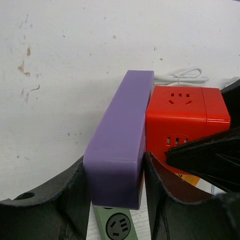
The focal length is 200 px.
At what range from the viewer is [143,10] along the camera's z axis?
0.439 m

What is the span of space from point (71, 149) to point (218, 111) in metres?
0.235

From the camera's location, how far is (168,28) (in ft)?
1.465

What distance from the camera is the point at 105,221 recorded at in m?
0.270

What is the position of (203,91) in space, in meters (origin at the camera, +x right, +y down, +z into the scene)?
(0.072, -0.024, 0.163)

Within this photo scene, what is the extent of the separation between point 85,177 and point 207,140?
0.279ft

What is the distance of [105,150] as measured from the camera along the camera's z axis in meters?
0.113

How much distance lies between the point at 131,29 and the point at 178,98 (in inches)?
12.25

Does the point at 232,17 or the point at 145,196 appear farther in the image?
the point at 232,17

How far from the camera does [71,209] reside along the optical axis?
0.262 feet

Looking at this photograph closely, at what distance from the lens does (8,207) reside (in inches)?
1.65

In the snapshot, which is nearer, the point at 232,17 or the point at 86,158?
the point at 86,158

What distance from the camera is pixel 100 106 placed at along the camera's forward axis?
345mm

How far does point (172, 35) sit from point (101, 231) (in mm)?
419

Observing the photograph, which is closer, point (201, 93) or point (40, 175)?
point (201, 93)

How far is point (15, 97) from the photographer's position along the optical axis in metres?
0.309

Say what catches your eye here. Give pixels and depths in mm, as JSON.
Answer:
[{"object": "purple power strip", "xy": [121, 139], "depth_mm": 120}]

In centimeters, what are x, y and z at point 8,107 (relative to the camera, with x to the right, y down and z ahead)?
(-16.8, -1.8, 30.2)
